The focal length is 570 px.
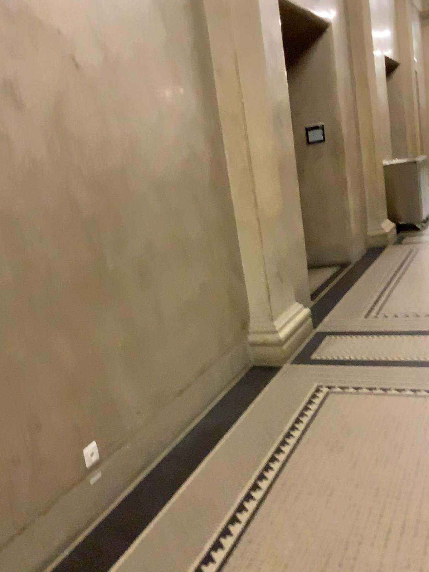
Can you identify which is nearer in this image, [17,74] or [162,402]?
[17,74]

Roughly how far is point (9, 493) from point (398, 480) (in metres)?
1.56

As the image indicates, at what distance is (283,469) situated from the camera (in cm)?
262

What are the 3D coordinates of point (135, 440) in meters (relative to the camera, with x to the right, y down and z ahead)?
(-0.39, 0.76, 2.81)

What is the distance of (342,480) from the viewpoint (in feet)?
8.07

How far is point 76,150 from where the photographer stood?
249cm

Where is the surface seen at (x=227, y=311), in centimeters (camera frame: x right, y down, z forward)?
(8, 17, 378)

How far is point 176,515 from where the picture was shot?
7.93 feet

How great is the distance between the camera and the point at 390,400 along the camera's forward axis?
125 inches

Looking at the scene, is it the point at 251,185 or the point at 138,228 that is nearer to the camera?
the point at 138,228

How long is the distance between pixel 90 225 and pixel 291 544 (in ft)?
5.11

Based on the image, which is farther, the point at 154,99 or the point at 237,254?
the point at 237,254

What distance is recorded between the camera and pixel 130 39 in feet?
9.48

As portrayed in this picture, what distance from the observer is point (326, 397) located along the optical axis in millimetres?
3330

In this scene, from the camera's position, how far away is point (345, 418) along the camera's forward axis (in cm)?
302

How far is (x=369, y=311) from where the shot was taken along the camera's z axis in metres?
4.82

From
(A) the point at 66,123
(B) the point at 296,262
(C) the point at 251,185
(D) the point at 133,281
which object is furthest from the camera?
(B) the point at 296,262

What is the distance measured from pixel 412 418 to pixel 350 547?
3.47 feet

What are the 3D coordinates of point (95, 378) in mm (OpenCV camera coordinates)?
(-530, 411, 2529)

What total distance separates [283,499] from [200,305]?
137 centimetres

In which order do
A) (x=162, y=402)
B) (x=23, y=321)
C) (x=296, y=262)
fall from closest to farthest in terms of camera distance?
(x=23, y=321) → (x=162, y=402) → (x=296, y=262)

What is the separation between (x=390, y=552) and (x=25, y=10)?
244 cm

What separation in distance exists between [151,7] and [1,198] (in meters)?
1.60
